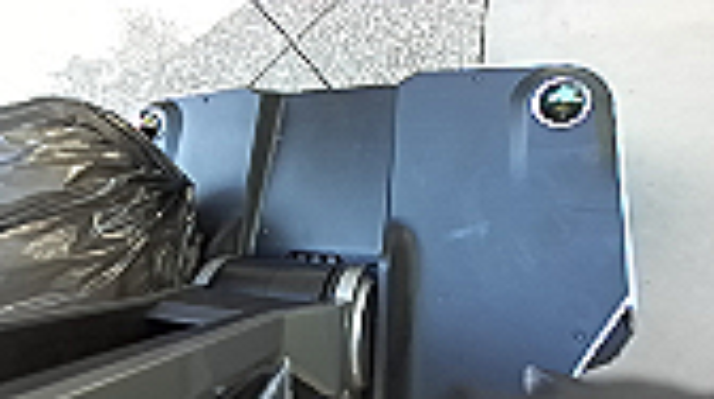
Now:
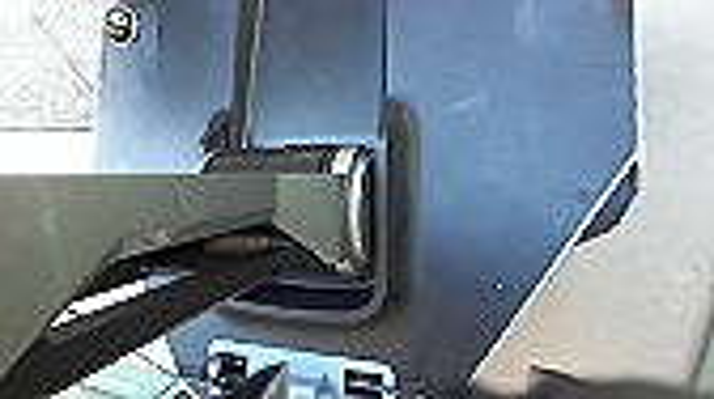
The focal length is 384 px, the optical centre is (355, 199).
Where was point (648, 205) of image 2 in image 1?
[645, 328]
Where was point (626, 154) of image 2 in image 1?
[621, 295]
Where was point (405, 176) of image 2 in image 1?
[405, 297]
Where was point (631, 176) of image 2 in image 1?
[625, 318]
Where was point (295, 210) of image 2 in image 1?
[299, 348]
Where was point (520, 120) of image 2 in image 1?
[517, 253]
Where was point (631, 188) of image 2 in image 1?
[626, 330]
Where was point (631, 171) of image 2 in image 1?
[625, 314]
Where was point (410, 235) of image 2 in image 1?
[407, 359]
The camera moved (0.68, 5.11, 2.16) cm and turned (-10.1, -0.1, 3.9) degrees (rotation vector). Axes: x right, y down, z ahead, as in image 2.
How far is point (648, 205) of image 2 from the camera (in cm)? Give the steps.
In image 1: (645, 328)
Lens distortion: small
Corrected for the turn = (645, 328) rotated by (10.1, 0.1, -3.9) degrees = (641, 237)
Disparity in y = 237 - 205 = 32 px
Pixels from centre = 237 - 199 = 38 px
Depth = (focal length × move down - pixels from centre × move ahead) / disparity = (384 × 5.11 - 38 × 2.16) / 32 = (1962.24 - 82.08) / 32 = 1880.16 / 32 = 58.8 cm
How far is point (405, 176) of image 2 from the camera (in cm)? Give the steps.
In image 1: (405, 297)
Lens distortion: small
Corrected for the turn = (405, 297) rotated by (10.1, 0.1, -3.9) degrees = (408, 224)
Disparity in y = 224 - 176 = 48 px
Pixels from centre = 224 - 199 = 25 px
Depth = (focal length × move down - pixels from centre × move ahead) / disparity = (384 × 5.11 - 25 × 2.16) / 48 = (1962.24 - 54) / 48 = 1908.24 / 48 = 39.8 cm
